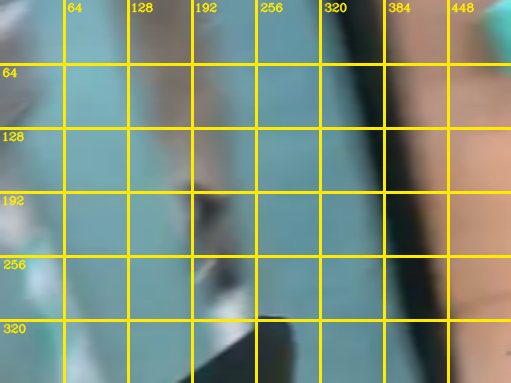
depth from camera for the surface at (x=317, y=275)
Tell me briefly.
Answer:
About 17.4 centimeters.
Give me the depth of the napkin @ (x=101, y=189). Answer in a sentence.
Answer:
Its depth is about 17.6 centimeters.
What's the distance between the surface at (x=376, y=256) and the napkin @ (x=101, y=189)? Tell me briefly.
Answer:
Looks like 7.6 centimeters.
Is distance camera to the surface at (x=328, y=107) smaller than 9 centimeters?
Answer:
No.
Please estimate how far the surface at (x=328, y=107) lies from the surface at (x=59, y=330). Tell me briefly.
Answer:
9.5 centimeters or so.
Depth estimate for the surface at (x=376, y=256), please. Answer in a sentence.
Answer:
It's 17.1 centimeters away.
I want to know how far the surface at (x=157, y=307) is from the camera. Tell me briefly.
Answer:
17.7 centimeters.
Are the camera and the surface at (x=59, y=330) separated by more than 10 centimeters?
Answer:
Yes.
